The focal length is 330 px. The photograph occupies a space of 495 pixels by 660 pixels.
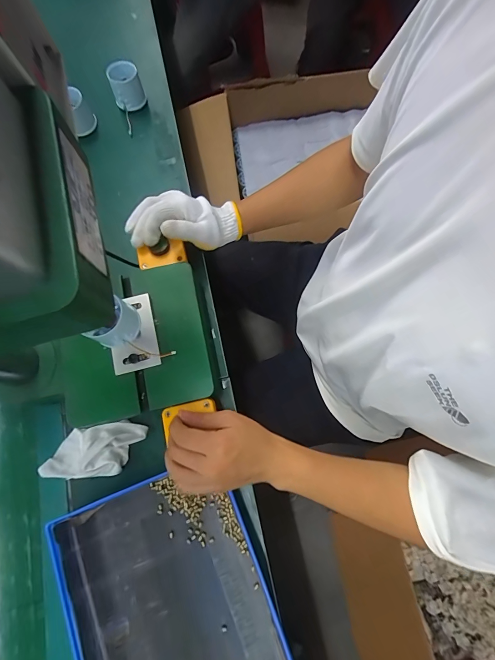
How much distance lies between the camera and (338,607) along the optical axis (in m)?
0.96

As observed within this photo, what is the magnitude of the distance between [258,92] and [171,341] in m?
0.98

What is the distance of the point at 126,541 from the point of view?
1.463ft

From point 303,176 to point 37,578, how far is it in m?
0.69

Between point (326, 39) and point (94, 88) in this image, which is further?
point (326, 39)

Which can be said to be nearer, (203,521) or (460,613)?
(203,521)

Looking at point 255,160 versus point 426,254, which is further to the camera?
point 255,160

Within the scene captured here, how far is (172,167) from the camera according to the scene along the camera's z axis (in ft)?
1.92

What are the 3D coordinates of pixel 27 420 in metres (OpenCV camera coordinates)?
(-0.325, 0.133, 0.493)

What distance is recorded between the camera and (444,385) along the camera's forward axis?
25.7cm

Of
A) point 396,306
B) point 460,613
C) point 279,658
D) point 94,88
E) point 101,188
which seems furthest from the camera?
point 460,613

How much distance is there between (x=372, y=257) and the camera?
347 mm

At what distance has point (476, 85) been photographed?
21.2cm

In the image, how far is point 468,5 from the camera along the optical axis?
8.61 inches

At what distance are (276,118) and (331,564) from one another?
4.866 feet

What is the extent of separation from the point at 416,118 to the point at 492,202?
105mm

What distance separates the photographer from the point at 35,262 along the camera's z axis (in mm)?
147

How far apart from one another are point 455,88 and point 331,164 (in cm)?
28.0

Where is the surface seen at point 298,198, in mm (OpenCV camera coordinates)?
(81, -209, 514)

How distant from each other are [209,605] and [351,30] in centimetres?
153.5

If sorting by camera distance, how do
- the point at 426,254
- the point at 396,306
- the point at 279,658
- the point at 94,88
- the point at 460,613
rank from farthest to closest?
the point at 460,613, the point at 94,88, the point at 279,658, the point at 396,306, the point at 426,254

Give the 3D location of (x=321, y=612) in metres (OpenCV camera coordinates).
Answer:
(0.215, 0.811, 0.948)

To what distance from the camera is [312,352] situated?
0.58 m
